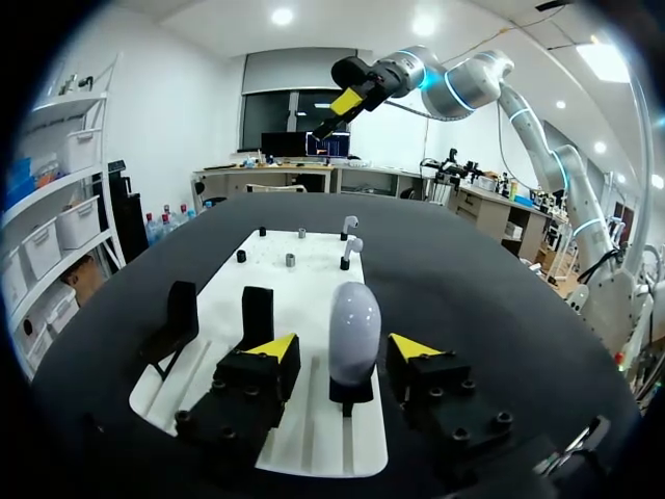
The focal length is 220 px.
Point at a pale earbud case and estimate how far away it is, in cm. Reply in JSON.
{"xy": [354, 332], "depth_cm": 9.0}
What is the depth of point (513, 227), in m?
1.589
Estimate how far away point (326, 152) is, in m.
2.355
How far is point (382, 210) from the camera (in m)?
0.514
